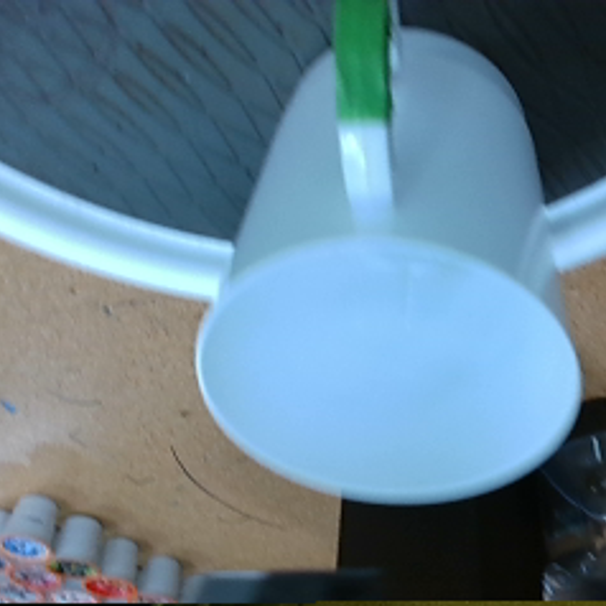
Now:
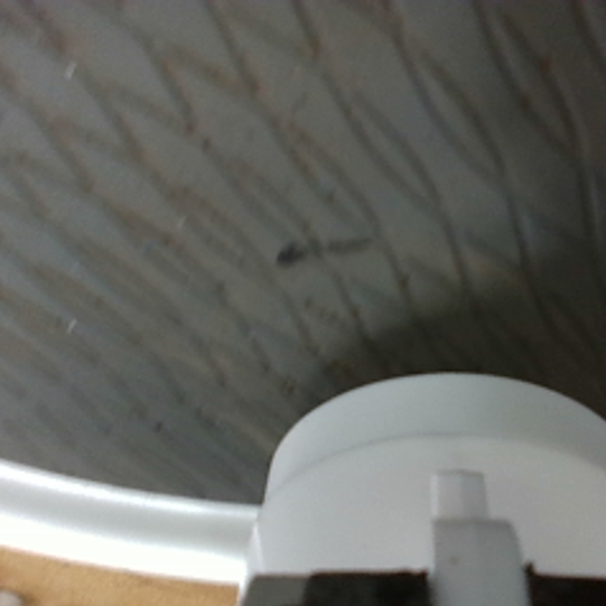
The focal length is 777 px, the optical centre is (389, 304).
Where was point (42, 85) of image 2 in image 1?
out of view
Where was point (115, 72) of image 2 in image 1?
out of view
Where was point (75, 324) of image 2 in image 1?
[189, 76]
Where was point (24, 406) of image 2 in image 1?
[156, 159]
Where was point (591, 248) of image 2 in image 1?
out of view
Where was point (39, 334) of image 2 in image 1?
[165, 89]
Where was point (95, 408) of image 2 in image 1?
[204, 156]
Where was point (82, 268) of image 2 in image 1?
[192, 23]
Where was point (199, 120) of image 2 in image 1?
out of view
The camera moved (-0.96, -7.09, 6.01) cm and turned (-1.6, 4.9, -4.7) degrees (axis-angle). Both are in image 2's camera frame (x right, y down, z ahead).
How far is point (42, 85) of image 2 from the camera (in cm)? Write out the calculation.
Match in image 1: out of view, so can't triangulate
Depth ~ 9.7 cm
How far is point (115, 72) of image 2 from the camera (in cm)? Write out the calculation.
Match in image 1: out of view, so can't triangulate
Depth ~ 9.5 cm
